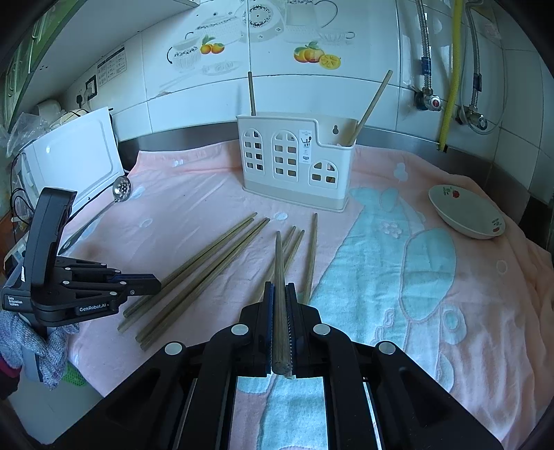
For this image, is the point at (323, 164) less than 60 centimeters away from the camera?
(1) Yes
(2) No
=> (1) Yes
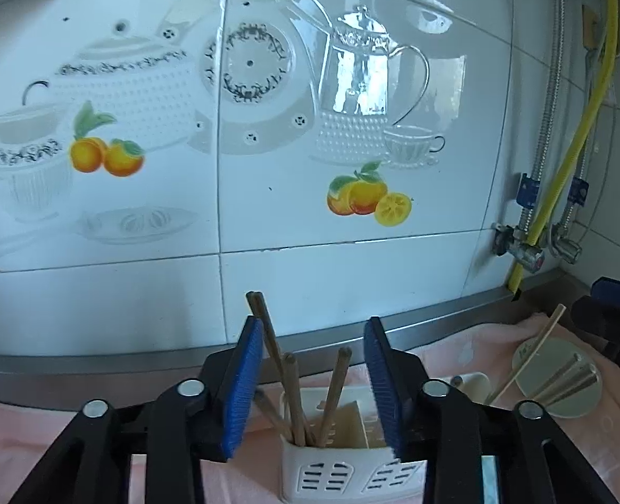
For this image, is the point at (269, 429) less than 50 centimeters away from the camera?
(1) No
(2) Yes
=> (2) Yes
